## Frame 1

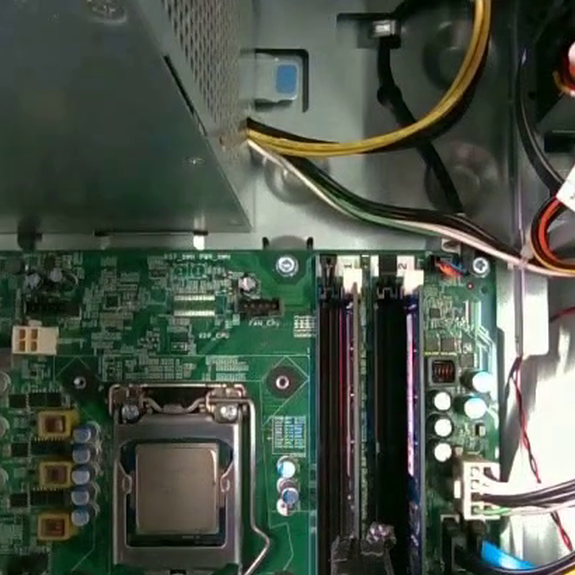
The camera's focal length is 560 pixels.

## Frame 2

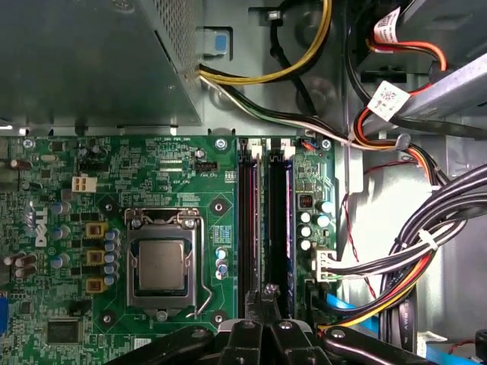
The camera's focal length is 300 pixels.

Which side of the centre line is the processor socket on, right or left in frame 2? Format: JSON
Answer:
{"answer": "left"}
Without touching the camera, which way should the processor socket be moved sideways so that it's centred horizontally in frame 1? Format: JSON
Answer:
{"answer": "right"}
